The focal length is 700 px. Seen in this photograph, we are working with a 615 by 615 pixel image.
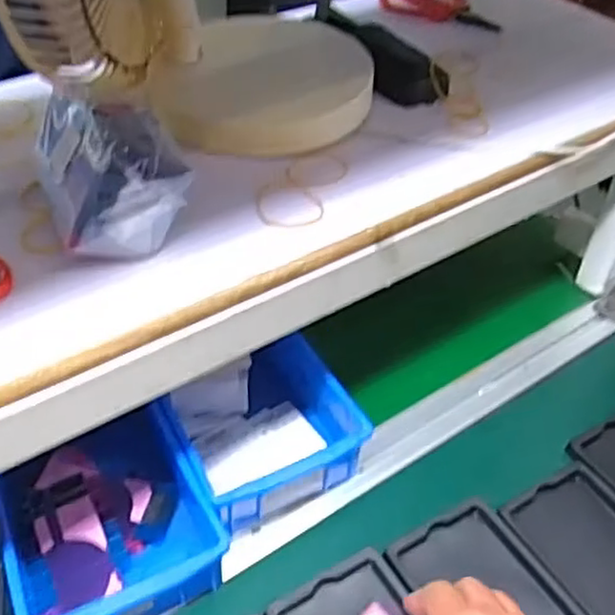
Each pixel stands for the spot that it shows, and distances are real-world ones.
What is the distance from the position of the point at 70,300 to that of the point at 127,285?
0.104 ft

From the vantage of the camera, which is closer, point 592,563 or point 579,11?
point 592,563

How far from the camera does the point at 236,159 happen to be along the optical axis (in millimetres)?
461

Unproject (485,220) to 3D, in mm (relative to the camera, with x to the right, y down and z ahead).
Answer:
(128, -62, 499)

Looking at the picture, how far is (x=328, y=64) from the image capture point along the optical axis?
20.38 inches

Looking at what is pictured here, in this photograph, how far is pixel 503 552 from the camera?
1.676 feet

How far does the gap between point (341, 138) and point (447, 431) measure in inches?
10.64

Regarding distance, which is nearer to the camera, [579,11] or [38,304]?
[38,304]

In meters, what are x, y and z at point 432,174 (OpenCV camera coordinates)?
(0.084, -0.090, 0.469)

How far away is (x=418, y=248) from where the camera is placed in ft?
1.535

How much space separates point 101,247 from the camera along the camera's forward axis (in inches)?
14.81

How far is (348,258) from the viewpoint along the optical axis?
428 millimetres

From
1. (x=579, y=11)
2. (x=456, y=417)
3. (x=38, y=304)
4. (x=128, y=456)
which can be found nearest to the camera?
(x=38, y=304)

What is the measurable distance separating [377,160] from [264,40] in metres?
0.141

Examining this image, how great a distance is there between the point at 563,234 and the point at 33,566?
0.594 metres

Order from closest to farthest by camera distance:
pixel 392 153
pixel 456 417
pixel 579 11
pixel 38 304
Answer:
pixel 38 304 < pixel 392 153 < pixel 456 417 < pixel 579 11

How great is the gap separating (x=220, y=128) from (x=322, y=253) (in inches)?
5.11

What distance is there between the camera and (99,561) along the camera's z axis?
487 mm

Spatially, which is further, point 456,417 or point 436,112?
point 456,417

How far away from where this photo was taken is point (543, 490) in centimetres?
55.0

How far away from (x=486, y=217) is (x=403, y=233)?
3.22 inches

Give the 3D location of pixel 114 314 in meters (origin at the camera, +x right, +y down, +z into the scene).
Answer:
(-0.106, 0.004, 0.382)

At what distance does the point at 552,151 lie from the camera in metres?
0.504
